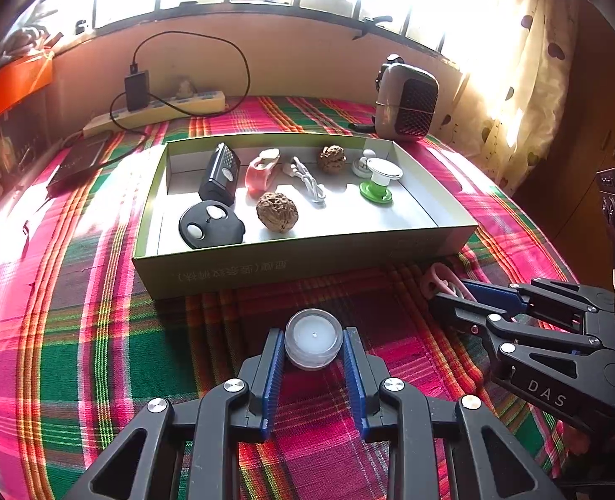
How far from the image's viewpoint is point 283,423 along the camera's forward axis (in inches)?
3.89

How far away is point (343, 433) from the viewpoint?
0.321 ft

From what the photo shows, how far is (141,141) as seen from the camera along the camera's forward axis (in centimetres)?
27.5

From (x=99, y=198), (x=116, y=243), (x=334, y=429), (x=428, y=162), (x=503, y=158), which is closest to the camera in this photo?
(x=334, y=429)

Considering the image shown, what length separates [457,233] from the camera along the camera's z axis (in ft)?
0.575

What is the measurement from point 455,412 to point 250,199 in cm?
19.5

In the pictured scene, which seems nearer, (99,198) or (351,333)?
(351,333)

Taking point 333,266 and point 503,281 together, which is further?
point 503,281

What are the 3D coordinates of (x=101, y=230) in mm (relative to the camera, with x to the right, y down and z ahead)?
(-169, -20, 161)

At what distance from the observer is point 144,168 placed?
22.6 cm

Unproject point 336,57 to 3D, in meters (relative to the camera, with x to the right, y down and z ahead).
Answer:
(0.062, -0.435, 0.460)

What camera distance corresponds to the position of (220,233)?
0.149 m

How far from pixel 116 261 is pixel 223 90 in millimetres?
453

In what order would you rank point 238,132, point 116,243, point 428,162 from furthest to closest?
point 428,162
point 238,132
point 116,243

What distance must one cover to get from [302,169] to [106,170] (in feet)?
0.750

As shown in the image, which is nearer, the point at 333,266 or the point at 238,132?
the point at 333,266

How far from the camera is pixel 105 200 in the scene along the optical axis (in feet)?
0.607

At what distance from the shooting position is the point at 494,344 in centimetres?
9.2

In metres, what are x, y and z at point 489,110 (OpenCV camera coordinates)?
(0.534, -0.431, 0.543)

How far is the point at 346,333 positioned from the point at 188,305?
87mm

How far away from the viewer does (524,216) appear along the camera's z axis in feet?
1.039

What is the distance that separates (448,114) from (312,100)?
478mm

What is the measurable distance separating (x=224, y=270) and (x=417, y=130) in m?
0.390
